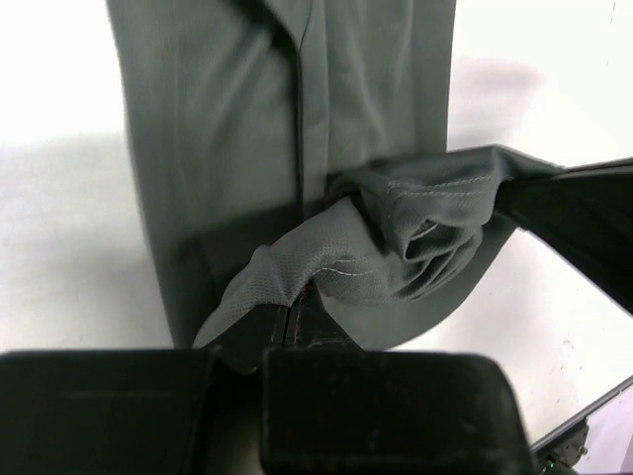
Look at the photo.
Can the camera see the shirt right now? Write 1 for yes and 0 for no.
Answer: 1
